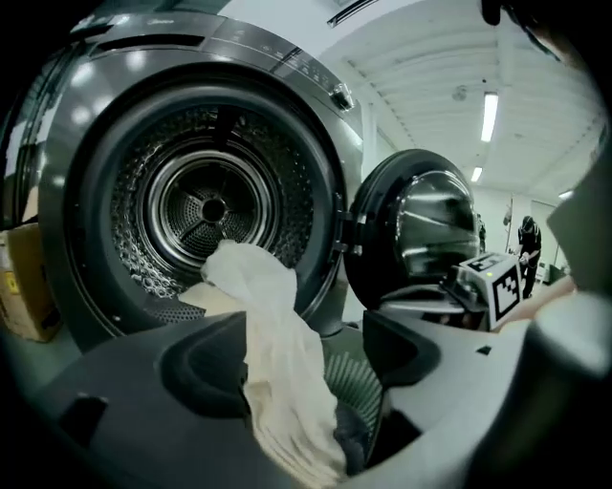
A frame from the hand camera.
<question>Camera-to-surface at (191,204) range?
A. 85 centimetres
B. 48 centimetres</question>
<answer>B</answer>
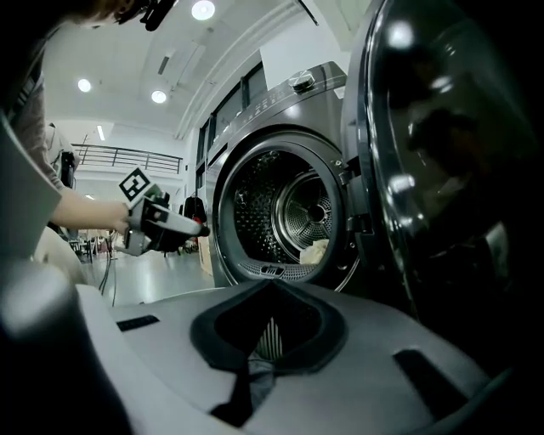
<question>Camera-to-surface at (368,173) range?
A. 17 centimetres
B. 6 centimetres
C. 11 centimetres</question>
<answer>C</answer>
